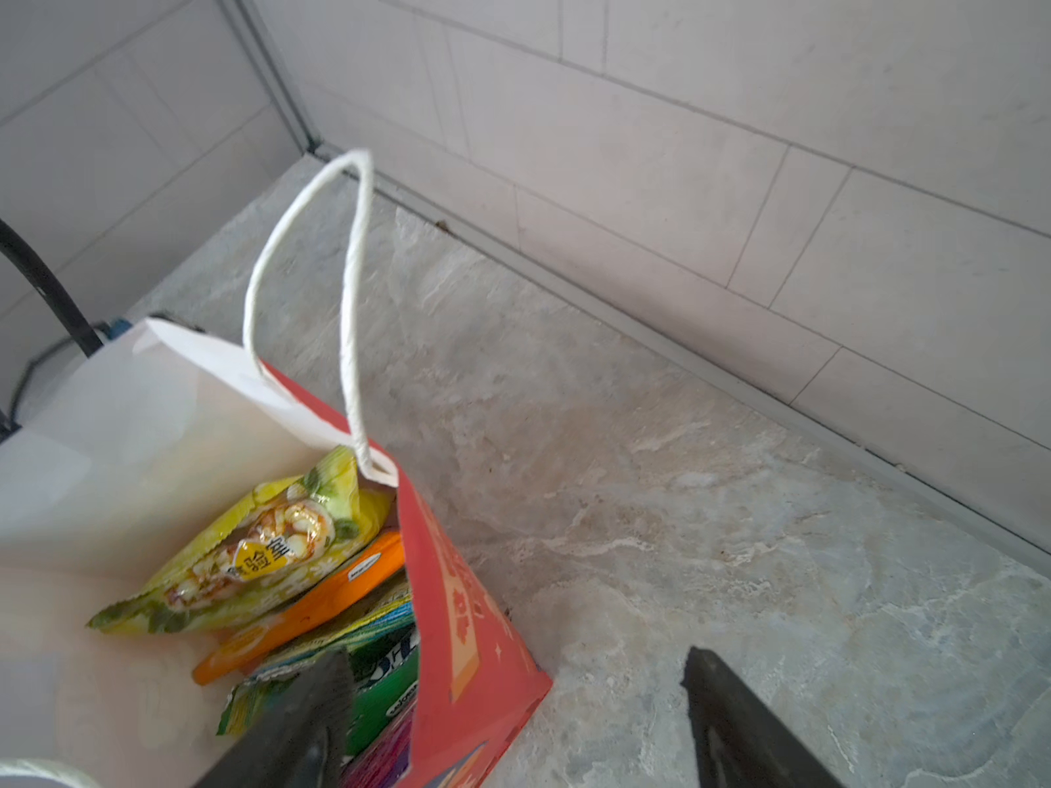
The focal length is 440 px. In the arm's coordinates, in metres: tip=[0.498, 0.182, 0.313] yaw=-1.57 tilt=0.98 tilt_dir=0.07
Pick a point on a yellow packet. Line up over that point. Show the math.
Yellow packet: at (301, 523)
Spot straight below the gripper: (558, 681)
Gap right in the picture ~ -0.143 m
Gap up in the picture ~ 0.073 m
Picture right, in the arm's axes = (cos(yaw), sin(yaw)) = (cos(-1.57), sin(-1.57)) = (0.001, -1.000)
Picture up, in the arm's axes = (-sin(yaw), cos(yaw)) = (1.000, 0.001)
Move = gap right * picture right + gap up * picture up = -0.143 * (0.001, -1.000) + 0.073 * (1.000, 0.001) = (0.073, 0.143) m
Goal = tip + move = (0.498, 0.182) + (0.073, 0.143) = (0.571, 0.325) m
Distance to move = sqrt(0.073**2 + 0.143**2) = 0.161 m
Lined up to begin with (within 0.02 m)? 0.161 >= 0.02, so no
